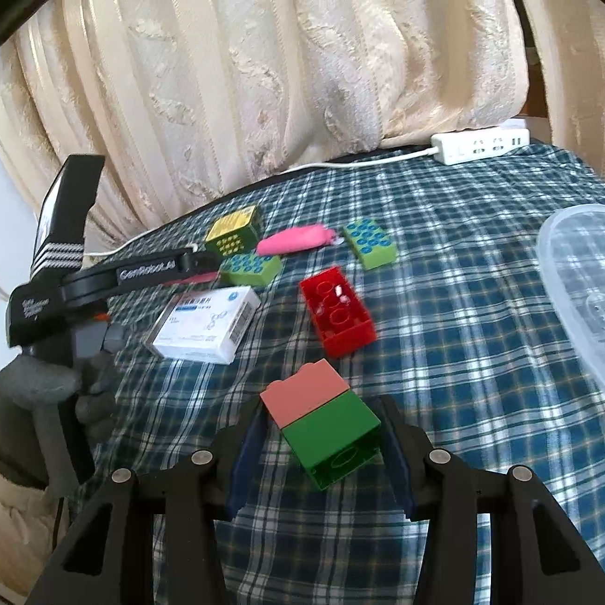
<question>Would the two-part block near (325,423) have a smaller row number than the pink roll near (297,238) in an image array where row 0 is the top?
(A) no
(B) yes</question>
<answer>A</answer>
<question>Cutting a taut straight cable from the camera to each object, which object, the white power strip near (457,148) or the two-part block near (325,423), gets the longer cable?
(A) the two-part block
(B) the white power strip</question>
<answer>B</answer>
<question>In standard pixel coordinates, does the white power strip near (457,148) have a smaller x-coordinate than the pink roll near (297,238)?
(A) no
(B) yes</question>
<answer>A</answer>
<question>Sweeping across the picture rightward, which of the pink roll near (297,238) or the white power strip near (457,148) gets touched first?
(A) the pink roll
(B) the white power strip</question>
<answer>A</answer>
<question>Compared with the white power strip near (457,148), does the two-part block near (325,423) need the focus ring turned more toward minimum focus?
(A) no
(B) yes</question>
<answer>B</answer>
